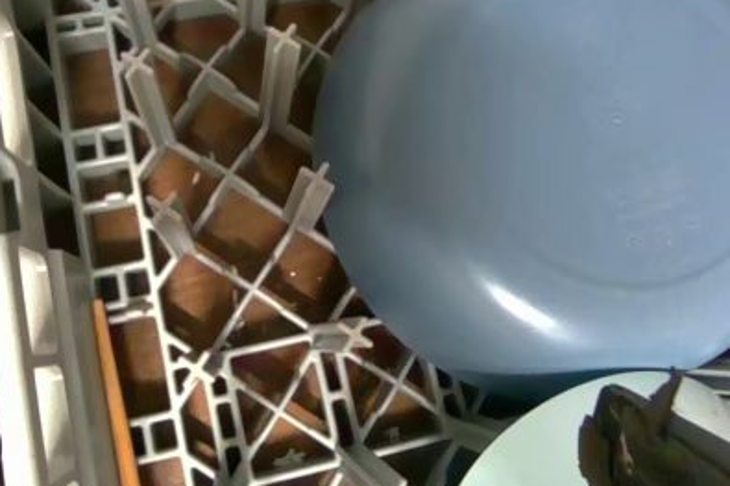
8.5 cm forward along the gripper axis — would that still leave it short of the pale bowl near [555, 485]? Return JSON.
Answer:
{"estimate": false}
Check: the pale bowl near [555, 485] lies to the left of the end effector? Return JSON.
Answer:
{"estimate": false}
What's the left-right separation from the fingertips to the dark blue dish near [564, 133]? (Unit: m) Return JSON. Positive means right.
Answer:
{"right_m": 0.10}
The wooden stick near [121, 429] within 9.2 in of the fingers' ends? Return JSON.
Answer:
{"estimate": true}
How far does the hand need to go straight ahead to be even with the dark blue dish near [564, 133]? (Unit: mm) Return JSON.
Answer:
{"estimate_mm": 125}
